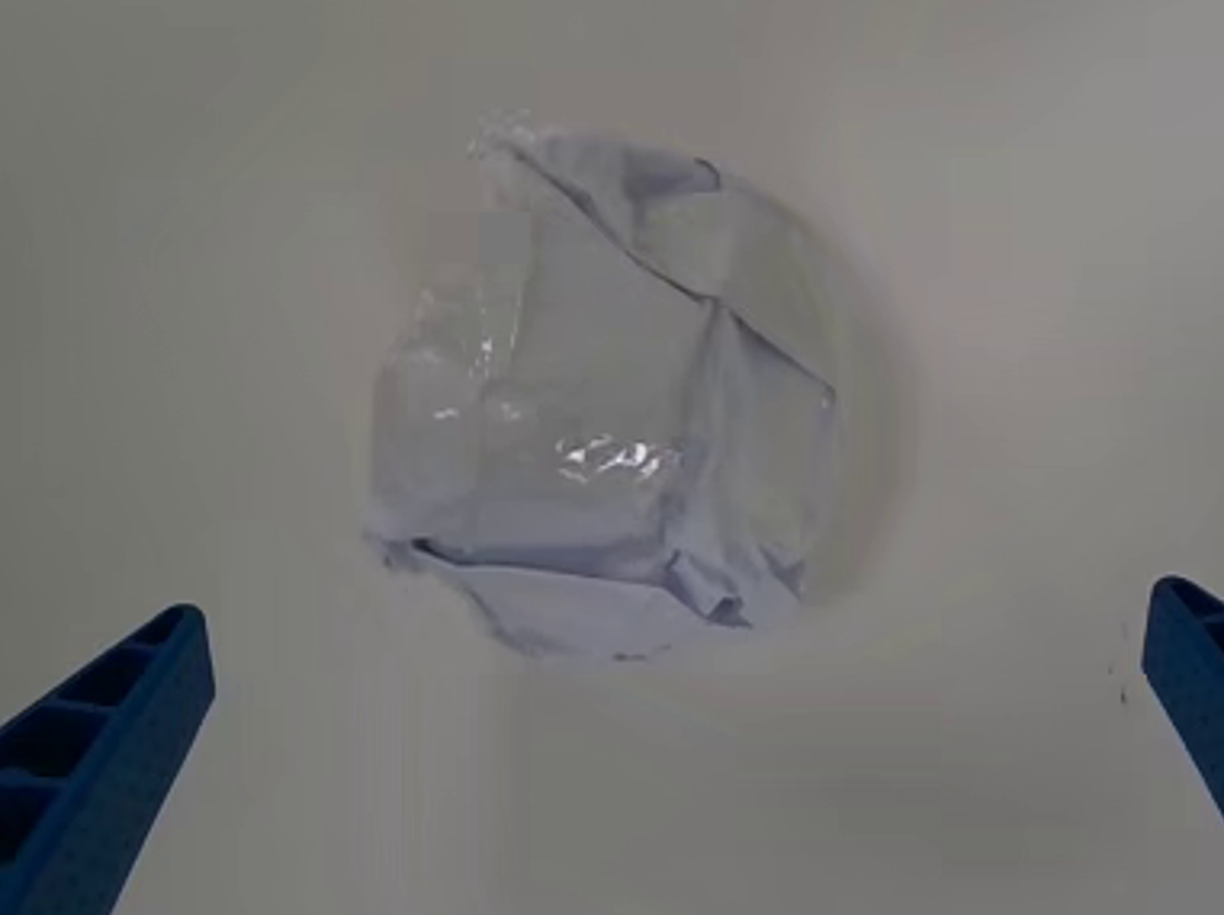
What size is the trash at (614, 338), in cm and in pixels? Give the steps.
Physical size ≈ 7.1 cm
Endpoints: (593, 655), (627, 145)
Size in pixels = √((627 - 593)² + (655 - 145)²) = 511 px
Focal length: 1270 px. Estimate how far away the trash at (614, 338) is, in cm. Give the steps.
Distance = focal length × physical size / size in pixels = 1270 × 7.1 / 511 = 17.6 cm
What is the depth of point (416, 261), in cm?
23.3
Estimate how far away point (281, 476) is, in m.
0.227
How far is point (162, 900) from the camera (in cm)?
21.5
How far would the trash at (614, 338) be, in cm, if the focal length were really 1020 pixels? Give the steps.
Distance = focal length × physical size / size in pixels = 1020 × 7.1 / 511 = 14.2 cm
